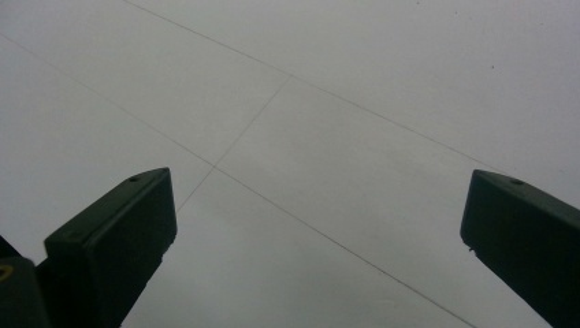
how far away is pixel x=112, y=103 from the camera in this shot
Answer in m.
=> 0.229 m.
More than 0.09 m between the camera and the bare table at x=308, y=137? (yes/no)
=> Yes.
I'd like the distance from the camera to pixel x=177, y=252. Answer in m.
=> 0.176 m.
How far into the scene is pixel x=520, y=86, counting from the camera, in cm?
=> 21.4 cm.
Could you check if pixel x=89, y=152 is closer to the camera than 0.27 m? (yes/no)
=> Yes.
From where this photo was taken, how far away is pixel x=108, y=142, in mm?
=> 213 mm.
